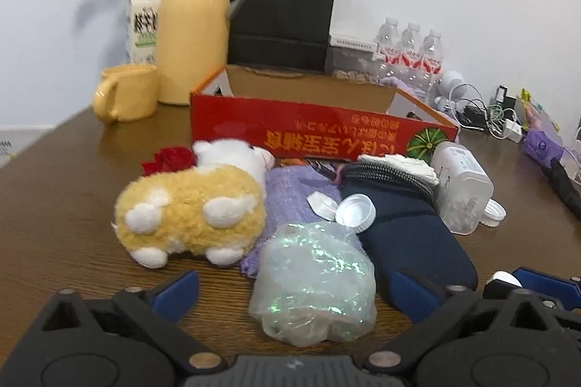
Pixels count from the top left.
The real-world width of the iridescent plastic bag at column 314, row 287 is close to 59mm.
Looking at the cap at column 356, row 212 and the red cardboard box at column 296, row 118, what sits nearer the lens is the cap.
From the camera's viewpoint, the closer of the yellow mug at column 127, row 92 and the iridescent plastic bag at column 314, row 287 is the iridescent plastic bag.
